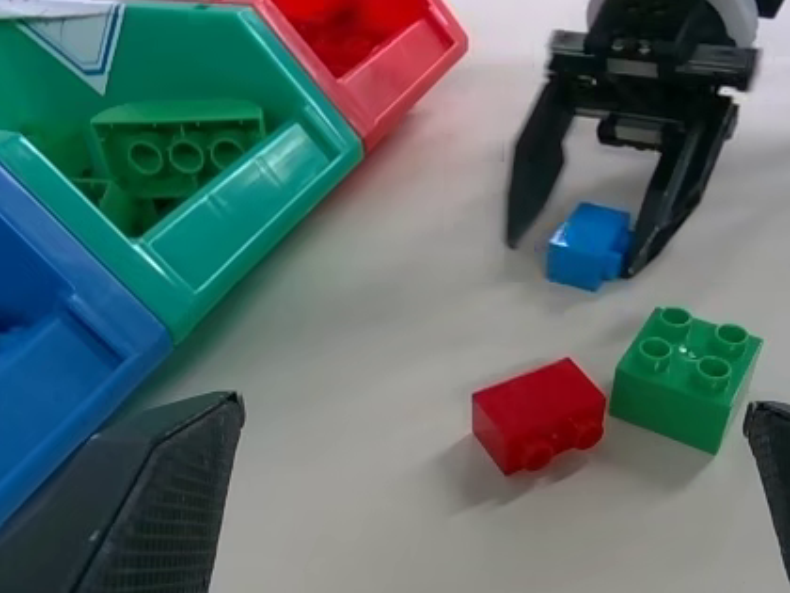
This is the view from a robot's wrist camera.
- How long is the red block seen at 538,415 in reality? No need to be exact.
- About 0.04 m.
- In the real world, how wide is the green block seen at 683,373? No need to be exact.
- About 0.03 m.
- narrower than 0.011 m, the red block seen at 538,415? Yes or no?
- No.
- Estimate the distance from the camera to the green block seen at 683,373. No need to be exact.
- About 0.20 m.
